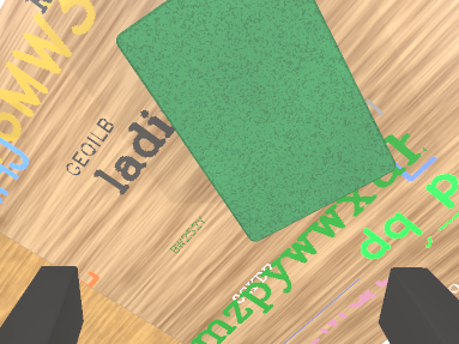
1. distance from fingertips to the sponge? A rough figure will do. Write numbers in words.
Nine centimetres.
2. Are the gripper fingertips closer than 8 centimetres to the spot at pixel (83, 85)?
No.
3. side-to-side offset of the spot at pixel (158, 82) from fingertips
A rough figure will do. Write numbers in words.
Left by two centimetres.
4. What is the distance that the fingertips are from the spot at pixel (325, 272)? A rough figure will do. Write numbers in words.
Sixteen centimetres.
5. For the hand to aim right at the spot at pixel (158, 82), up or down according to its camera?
Up.
